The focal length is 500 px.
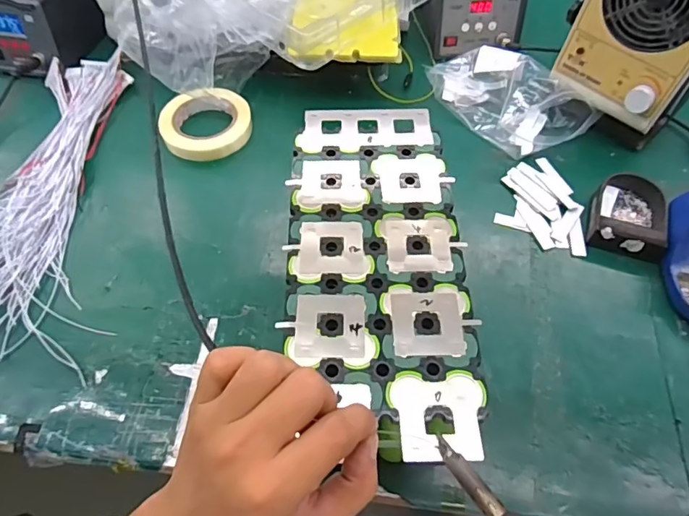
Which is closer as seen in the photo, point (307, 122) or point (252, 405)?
point (252, 405)

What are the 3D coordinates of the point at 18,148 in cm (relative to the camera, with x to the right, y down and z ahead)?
(-42.8, -14.4, 65.0)

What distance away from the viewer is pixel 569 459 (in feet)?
1.430

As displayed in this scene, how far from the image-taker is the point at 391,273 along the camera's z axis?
38.2 cm

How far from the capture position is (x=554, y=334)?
0.502 meters

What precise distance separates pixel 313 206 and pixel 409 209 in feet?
0.267

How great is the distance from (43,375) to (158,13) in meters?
0.462

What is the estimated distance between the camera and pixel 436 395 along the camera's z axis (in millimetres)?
328

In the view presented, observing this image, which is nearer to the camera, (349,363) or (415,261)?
(349,363)

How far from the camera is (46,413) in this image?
0.459 metres

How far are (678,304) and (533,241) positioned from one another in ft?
0.509

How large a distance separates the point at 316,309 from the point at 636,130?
49.6 cm

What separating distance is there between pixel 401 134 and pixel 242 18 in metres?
0.288

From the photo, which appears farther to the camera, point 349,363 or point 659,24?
point 659,24

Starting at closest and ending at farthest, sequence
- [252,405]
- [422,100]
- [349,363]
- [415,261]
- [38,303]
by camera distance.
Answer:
[252,405] → [349,363] → [415,261] → [38,303] → [422,100]

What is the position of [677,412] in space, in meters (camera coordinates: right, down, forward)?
(0.308, 0.143, 0.458)

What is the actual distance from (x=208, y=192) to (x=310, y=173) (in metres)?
0.236

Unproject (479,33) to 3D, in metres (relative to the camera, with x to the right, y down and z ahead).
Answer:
(0.196, -0.326, 0.718)

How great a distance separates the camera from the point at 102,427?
448 millimetres

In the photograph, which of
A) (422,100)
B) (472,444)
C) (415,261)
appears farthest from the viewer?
(422,100)

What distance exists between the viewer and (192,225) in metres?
0.582

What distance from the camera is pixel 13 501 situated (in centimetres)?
115.4

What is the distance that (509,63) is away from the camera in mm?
638
